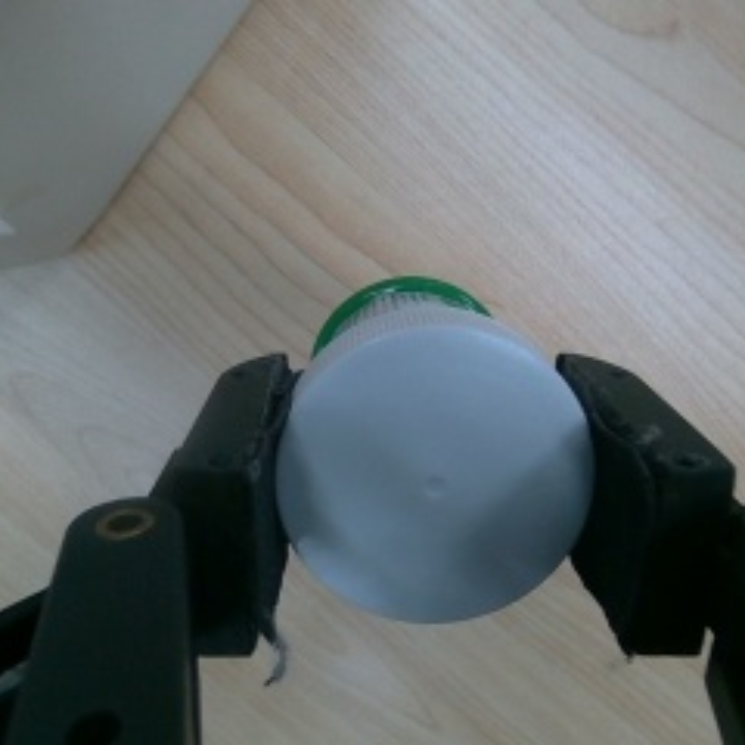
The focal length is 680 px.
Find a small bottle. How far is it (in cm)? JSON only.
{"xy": [436, 454], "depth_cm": 8.4}
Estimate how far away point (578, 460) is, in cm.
8.5
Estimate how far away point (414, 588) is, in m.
0.09
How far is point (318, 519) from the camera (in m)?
0.09
